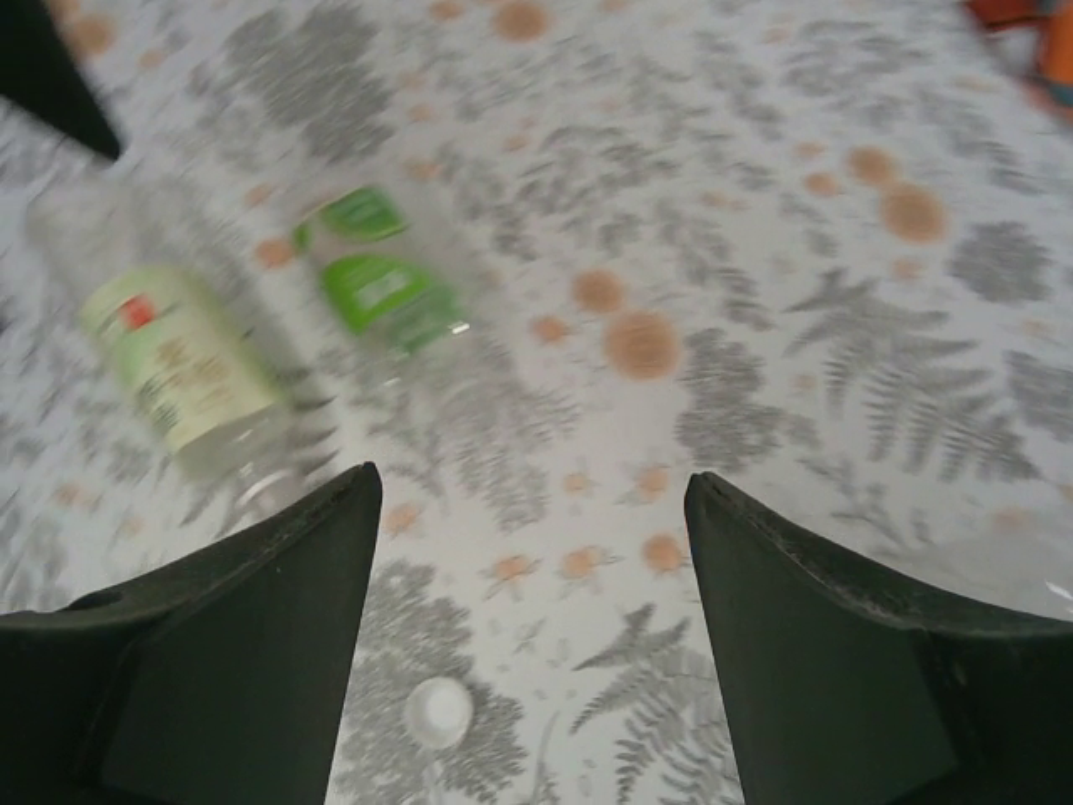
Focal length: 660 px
The distance between the lens and the small white cap is 31.2 centimetres.
In reality, the small white cap is 3.3 centimetres wide.
